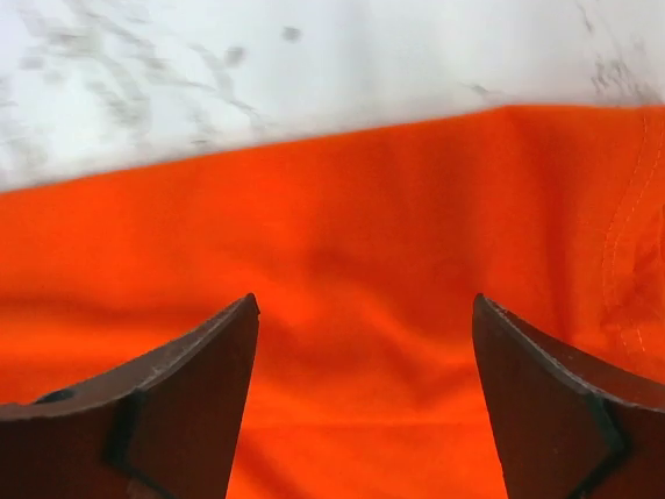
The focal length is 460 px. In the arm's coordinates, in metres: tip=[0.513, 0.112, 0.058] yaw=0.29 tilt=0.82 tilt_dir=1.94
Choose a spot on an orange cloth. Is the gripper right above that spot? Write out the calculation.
Orange cloth: pixel (365, 239)
Spot straight below the gripper: (373, 289)
Offset right in the image ≈ -0.003 m
Offset up in the image ≈ 0.021 m
Image right, in the arm's axes = (cos(yaw), sin(yaw)) = (cos(0.29), sin(0.29)) = (0.958, 0.286)
Image up, in the arm's axes = (-sin(yaw), cos(yaw)) = (-0.286, 0.958)
Move = offset right × image right + offset up × image up = -0.003 × (0.958, 0.286) + 0.021 × (-0.286, 0.958) = (-0.009, 0.019) m
Goal = tip + move = (0.513, 0.112) + (-0.009, 0.019) = (0.504, 0.131) m
Length of the move = √((-0.009)² + 0.019²) = 0.021 m
Lined up (within 0.02 m)? 0.021 ≥ 0.02, so no
